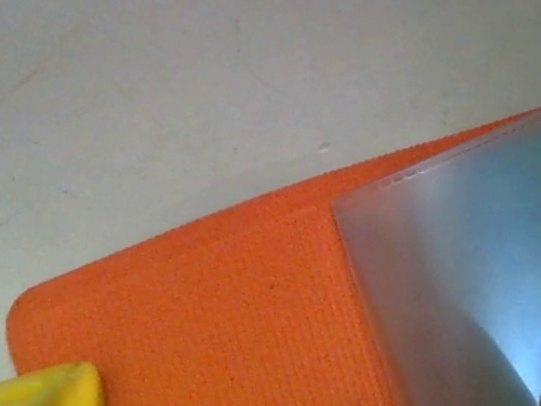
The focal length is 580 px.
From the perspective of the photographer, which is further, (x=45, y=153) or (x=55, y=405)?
(x=45, y=153)

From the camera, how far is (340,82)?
0.109m

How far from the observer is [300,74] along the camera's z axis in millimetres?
109

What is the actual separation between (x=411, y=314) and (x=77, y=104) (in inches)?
2.74

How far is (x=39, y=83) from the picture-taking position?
0.105 meters

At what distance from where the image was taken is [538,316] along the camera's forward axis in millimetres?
100

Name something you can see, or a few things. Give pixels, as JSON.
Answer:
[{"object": "clear pocket", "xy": [504, 280]}]

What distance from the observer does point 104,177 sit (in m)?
0.105

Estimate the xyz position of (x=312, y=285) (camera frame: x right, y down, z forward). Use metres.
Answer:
(0.007, 0.014, 0.101)

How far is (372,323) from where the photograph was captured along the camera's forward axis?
3.95 inches

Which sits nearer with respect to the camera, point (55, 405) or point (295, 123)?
point (55, 405)

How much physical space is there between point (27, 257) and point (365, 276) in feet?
0.192

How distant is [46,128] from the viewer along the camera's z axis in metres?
0.105

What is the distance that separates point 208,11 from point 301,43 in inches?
0.73

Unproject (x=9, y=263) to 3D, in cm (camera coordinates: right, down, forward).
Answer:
(-4.5, 1.0, 10.3)

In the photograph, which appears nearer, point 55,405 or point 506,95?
point 55,405

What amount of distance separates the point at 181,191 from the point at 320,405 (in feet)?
0.145

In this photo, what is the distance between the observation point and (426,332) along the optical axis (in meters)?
0.100
